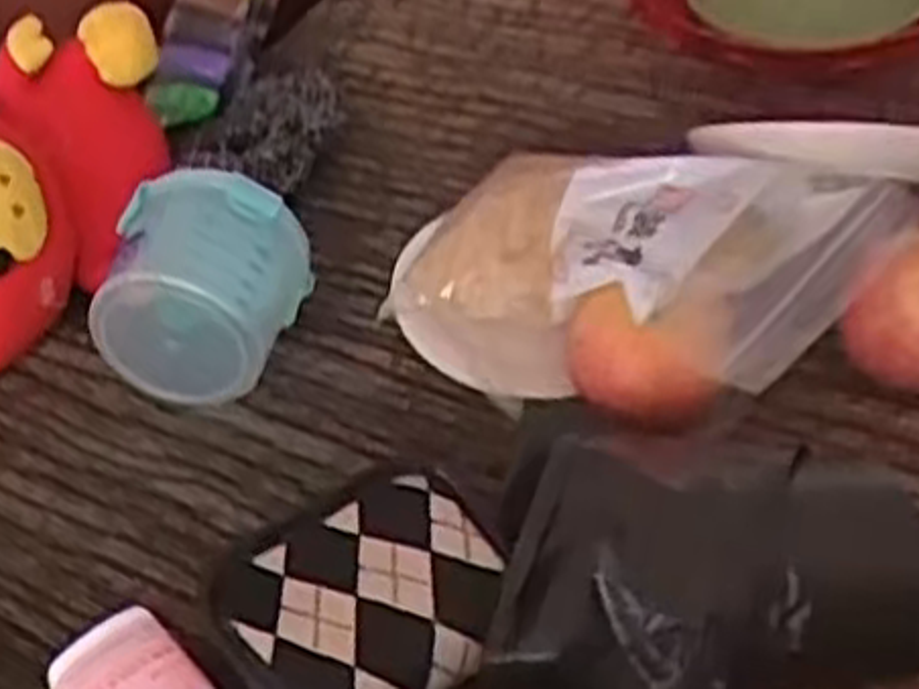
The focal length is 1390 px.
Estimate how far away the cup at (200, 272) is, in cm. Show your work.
Edge pixels: (257, 182), (142, 393)
Real size ≈ 12.4 cm
Size in the image = √((257 − 142)² + (393 − 182)²) = 240 px
Distance from the camera = focal length × real size / size in the image = 1390 × 12.4 / 240 = 71.8 cm
